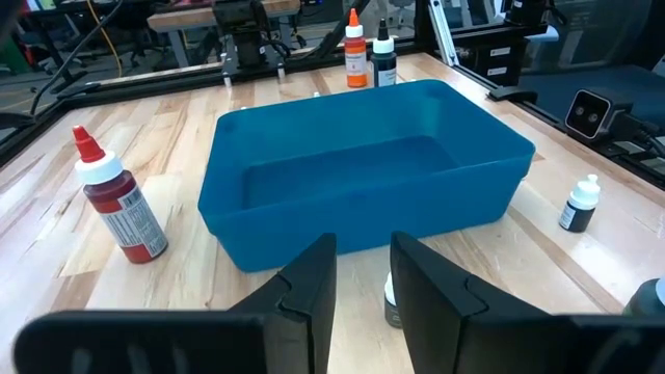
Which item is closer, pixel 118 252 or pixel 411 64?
pixel 118 252

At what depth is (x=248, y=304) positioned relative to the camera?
0.203ft

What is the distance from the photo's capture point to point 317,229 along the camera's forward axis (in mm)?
249

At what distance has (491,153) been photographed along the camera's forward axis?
0.999 ft

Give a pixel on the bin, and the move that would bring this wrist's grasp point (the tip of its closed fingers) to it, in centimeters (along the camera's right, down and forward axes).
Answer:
[363, 178], offset (2.0, -3.2, 25.4)

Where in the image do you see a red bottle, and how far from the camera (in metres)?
(114, 203), 0.254 metres

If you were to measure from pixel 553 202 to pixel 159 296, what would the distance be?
34.5 centimetres

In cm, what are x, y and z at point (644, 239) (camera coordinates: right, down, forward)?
(24.0, 3.8, 25.7)

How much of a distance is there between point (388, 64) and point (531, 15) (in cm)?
50.7

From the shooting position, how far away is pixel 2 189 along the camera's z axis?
0.420 meters

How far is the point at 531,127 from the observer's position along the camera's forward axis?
416mm

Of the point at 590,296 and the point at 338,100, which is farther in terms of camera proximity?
the point at 338,100

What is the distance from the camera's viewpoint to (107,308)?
0.255 meters

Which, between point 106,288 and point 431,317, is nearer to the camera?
point 431,317

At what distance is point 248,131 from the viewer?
15.05 inches

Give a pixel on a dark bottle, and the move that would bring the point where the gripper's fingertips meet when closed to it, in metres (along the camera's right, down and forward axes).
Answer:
[580,204], offset (0.178, -0.008, 0.146)

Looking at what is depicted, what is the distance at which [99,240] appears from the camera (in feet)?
1.056

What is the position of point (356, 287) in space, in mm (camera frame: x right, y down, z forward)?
(16, 72, 249)

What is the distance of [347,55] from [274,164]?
0.268 m

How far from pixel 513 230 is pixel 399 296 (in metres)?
0.229
